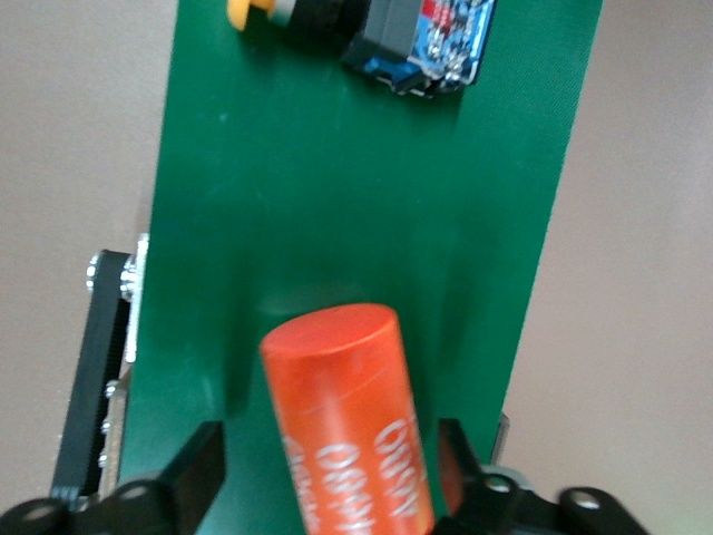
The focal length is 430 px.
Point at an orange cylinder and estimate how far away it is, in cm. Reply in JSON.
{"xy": [335, 362], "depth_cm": 12.5}
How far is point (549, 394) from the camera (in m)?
0.275
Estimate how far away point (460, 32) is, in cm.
13.5
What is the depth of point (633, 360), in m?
0.284
